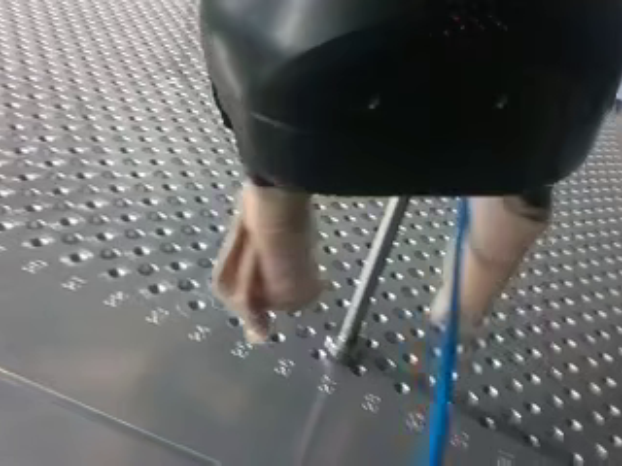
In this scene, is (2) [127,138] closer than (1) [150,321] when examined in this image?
No

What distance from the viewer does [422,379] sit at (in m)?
0.263

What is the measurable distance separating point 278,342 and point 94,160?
6.64 inches

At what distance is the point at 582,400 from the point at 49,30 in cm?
47.5

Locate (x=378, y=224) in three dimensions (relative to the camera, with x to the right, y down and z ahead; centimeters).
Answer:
(4.2, -0.5, 36.6)

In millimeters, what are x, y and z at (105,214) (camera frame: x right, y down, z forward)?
(-105, -9, 311)

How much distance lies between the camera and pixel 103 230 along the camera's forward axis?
11.83 inches

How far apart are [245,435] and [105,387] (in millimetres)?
55

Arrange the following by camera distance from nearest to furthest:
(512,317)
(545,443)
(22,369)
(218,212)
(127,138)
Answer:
(22,369) → (545,443) → (512,317) → (218,212) → (127,138)

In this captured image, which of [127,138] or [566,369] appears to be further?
[127,138]

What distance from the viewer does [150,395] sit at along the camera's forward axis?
0.225 metres

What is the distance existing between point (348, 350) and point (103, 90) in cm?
27.8

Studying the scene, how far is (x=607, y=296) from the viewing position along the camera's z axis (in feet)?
1.173

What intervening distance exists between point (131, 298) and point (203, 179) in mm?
115

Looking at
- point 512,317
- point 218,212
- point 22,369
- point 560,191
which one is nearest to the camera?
point 22,369

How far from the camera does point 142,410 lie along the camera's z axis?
0.219 metres

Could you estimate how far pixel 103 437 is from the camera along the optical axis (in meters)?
0.207

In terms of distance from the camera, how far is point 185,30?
1.905 feet

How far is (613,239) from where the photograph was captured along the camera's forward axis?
0.423m

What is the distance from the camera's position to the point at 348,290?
0.997 feet

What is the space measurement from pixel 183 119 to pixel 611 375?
0.314m

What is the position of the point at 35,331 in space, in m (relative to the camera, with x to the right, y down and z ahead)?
(-0.107, 0.039, 0.239)
